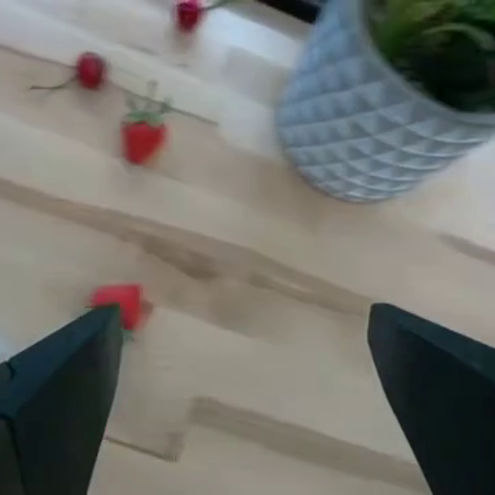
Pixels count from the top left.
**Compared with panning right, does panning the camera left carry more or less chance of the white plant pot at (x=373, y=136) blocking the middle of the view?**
less

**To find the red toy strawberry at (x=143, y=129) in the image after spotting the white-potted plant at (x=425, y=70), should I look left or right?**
left

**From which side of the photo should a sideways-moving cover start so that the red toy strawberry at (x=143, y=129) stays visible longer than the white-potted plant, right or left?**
right

